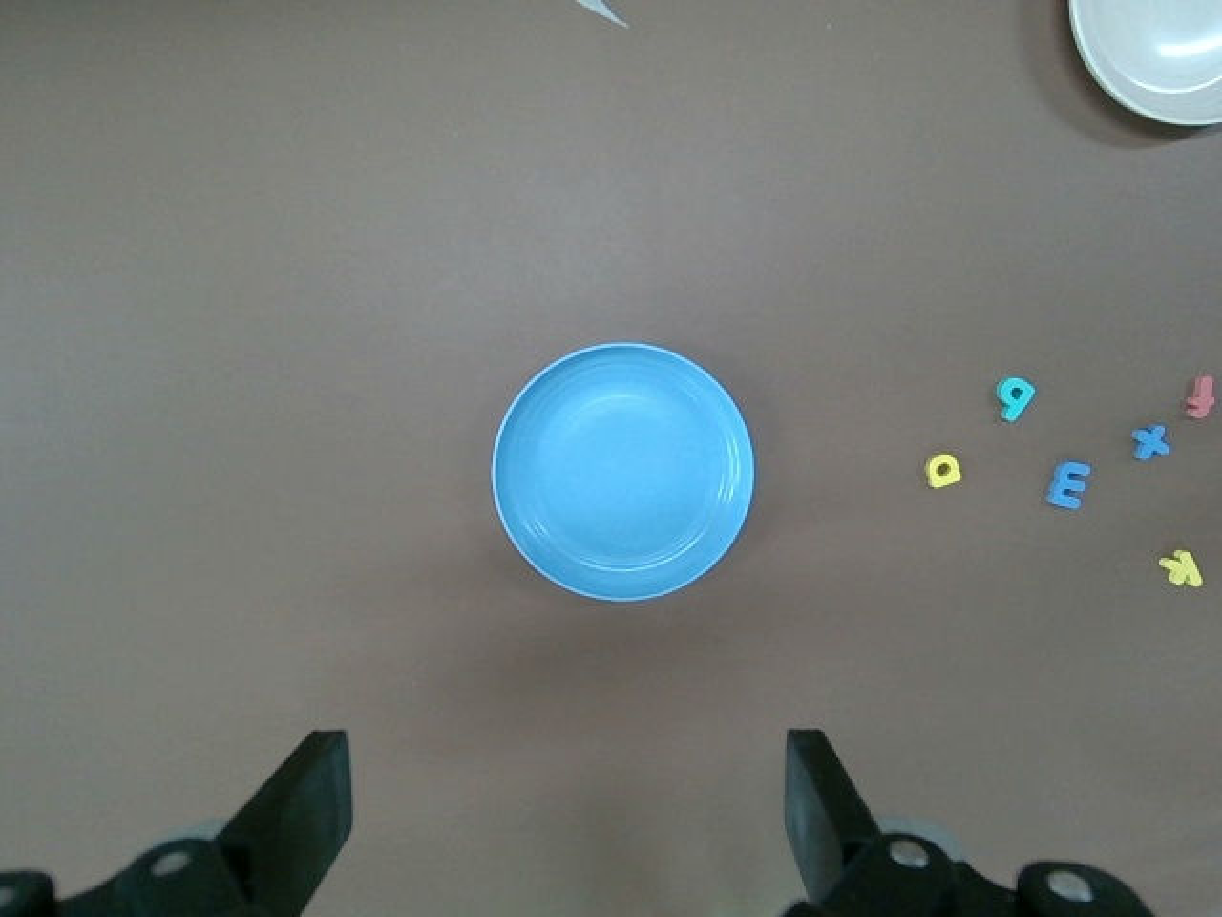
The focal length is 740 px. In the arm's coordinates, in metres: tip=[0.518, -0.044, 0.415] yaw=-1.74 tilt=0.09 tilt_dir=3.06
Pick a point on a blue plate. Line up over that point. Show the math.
Blue plate: at (621, 457)
Where the gripper would land: (599, 453)
Gap right in the picture: about 0.017 m
Gap up in the picture: about -0.004 m
Picture right, in the arm's axes = (cos(yaw), sin(yaw)) = (cos(-1.74), sin(-1.74)) = (-0.168, -0.986)
Picture up, in the arm's axes = (-sin(yaw), cos(yaw)) = (0.986, -0.168)
Move = gap right * picture right + gap up * picture up = 0.017 * (-0.168, -0.986) + (-0.004) * (0.986, -0.168) = (-0.007, -0.016) m
Goal = tip + move = (0.518, -0.044) + (-0.007, -0.016) = (0.511, -0.060) m
Distance to move = sqrt((-0.007)^2 + (-0.016)^2) = 0.017 m
Already lined up (within 0.02 m)? 0.017 < 0.02, so yes
